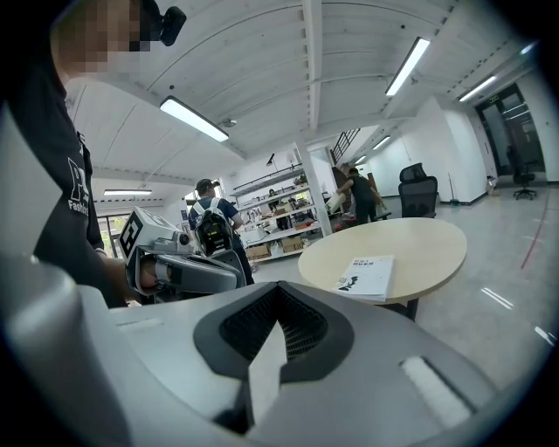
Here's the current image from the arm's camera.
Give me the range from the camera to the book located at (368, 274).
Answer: About 427 mm
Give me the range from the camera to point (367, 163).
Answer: About 5618 mm
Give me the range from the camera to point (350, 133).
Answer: About 4778 mm
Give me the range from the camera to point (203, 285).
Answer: About 130 mm
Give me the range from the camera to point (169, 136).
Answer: About 1680 mm
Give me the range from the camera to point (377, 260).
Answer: About 487 mm
